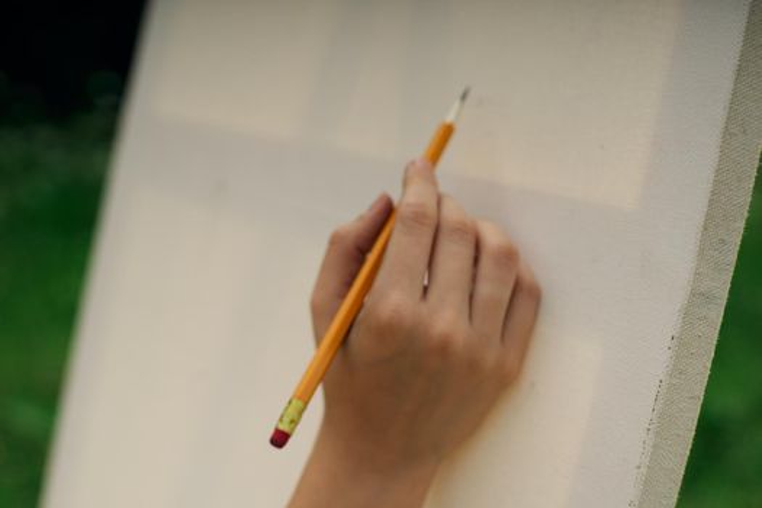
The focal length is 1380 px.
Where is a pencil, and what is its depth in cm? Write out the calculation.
Position in the image: (354, 299)
Endpoints: (276, 447), (468, 87)
Size in pixels = √((468 - 276)² + (447 - 87)²) = 408 px
Actual size ≈ 17.2 cm
Depth = focal length × actual size / size in pixels = 1380 × 17.2 / 408 = 58.2 cm
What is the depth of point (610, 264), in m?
0.569
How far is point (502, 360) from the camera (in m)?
0.587
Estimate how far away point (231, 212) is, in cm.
79.2
